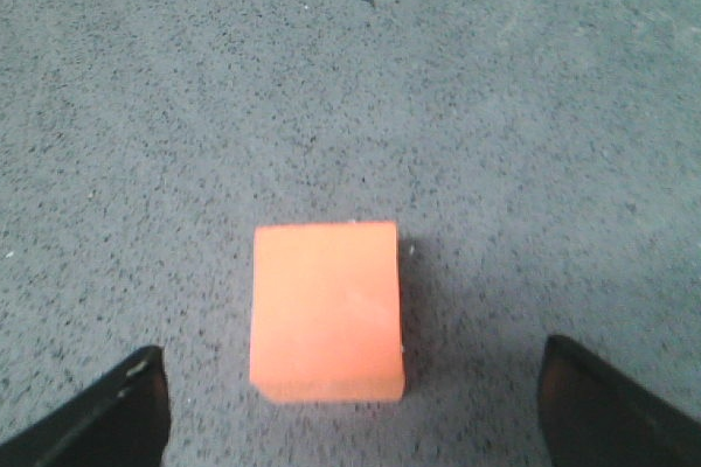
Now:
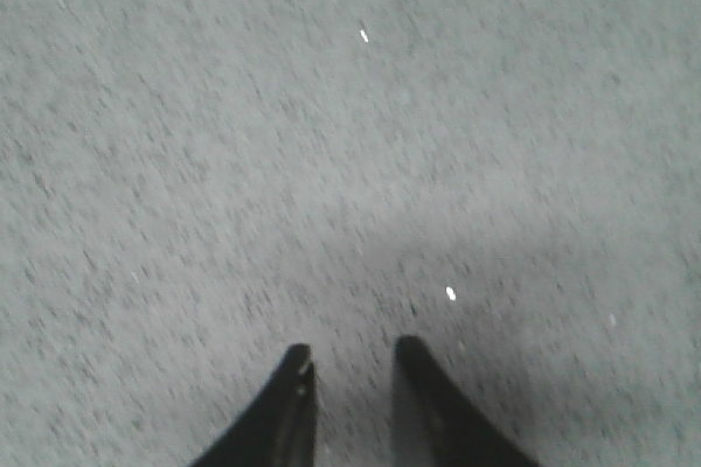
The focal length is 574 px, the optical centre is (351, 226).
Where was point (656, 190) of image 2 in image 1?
[692, 332]
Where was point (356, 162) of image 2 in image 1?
hidden
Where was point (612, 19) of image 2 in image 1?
[626, 145]
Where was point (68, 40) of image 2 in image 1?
[97, 235]
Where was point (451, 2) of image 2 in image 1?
[454, 150]
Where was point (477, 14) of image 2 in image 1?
[481, 159]
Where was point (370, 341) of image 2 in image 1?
out of view
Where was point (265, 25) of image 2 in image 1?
[275, 196]
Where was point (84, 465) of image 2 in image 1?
out of view
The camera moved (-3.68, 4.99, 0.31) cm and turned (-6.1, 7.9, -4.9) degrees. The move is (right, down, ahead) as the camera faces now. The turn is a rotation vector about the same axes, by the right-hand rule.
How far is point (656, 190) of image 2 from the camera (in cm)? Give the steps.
Same point in image 1: (692, 332)
Lens distortion: small
With the camera's turn undone = (692, 332) rotated by (6.1, -7.9, 4.9) degrees = (582, 288)
Parallax in y = 288 − 190 = 98 px
Pixels from centre = 288 − 226 = 62 px
Depth = (focal length × move down − pixels from centre × move ahead) ÷ parallax = (574 × 4.99 − 62 × 0.31) ÷ 98 = (2864.26 − 19.22) ÷ 98 = 2845.04 ÷ 98 = 29.0 cm
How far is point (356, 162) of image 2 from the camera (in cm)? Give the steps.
Same point in image 1: hidden, so can't triangulate
Estimated depth ≈ 28.0 cm
